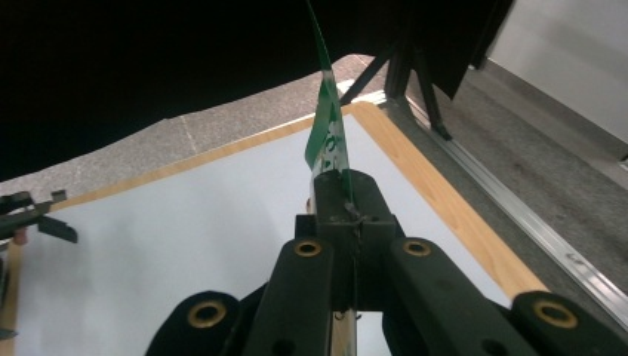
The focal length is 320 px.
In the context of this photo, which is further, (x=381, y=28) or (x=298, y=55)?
(x=381, y=28)

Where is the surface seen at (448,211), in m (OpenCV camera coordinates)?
(0.187, 0.047, 0.447)

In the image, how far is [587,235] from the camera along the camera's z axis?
1.09m

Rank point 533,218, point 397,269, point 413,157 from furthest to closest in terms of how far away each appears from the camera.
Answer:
point 533,218, point 413,157, point 397,269

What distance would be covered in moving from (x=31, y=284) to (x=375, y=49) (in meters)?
1.36

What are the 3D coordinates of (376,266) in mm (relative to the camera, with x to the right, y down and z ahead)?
(16, 22, 80)

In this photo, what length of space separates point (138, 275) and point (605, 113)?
5.394 feet

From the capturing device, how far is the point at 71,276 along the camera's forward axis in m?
0.38

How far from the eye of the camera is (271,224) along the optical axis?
16.58 inches

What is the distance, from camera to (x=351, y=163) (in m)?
0.48

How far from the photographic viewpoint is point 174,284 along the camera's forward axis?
0.38 m

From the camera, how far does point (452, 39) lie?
3.897 feet

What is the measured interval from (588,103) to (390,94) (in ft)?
2.57

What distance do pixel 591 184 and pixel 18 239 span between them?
5.328 ft

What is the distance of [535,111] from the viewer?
1.45m

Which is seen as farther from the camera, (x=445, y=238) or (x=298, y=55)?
(x=298, y=55)

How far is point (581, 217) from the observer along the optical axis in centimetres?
113.1

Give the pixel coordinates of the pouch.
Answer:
(326, 126)
